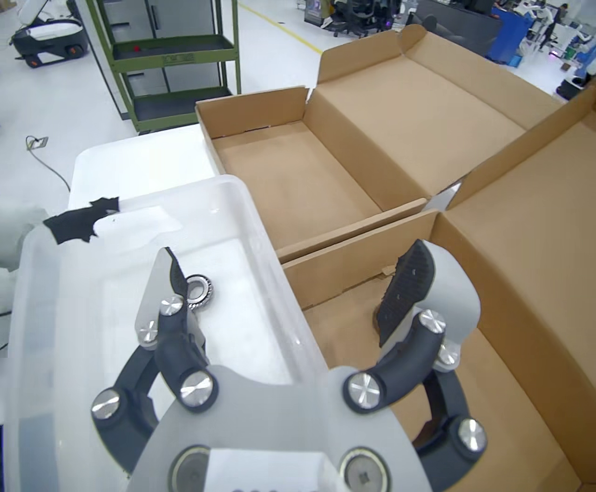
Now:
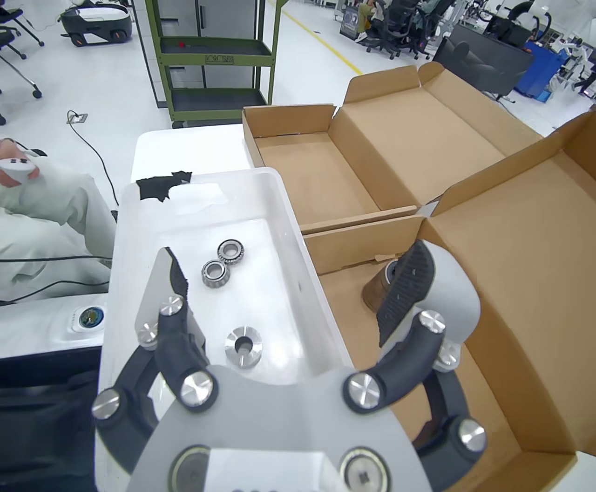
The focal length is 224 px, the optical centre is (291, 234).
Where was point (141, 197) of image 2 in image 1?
[58, 241]
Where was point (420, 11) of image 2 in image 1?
out of view
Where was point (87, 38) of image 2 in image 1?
[42, 58]
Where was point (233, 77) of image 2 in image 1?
[198, 76]
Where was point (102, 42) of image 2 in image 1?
[58, 59]
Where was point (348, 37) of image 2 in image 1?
[313, 24]
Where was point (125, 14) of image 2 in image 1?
[79, 27]
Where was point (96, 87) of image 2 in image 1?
[54, 108]
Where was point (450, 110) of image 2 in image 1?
[442, 78]
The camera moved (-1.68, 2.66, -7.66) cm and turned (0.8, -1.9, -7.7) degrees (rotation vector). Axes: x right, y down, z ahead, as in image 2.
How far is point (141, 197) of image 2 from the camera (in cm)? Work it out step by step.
In image 1: (58, 241)
Lens distortion: too large to triangulate
Estimated depth ≈ 28.0 cm
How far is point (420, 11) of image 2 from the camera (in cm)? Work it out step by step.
In image 1: out of view, so can't triangulate
Estimated depth ≈ 239.0 cm
